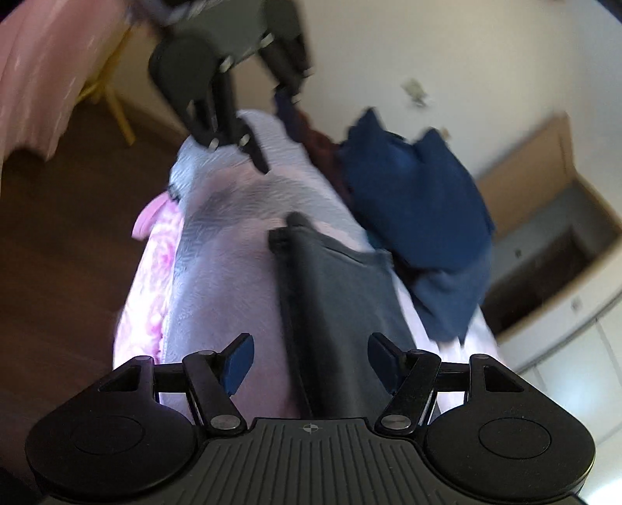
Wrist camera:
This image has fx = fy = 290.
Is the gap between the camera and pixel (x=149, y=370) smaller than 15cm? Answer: yes
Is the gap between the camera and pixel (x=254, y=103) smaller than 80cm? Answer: no
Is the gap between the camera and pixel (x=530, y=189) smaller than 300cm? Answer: yes
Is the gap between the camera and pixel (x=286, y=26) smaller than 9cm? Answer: no
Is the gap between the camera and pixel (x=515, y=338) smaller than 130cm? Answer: no
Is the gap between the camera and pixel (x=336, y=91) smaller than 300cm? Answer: yes
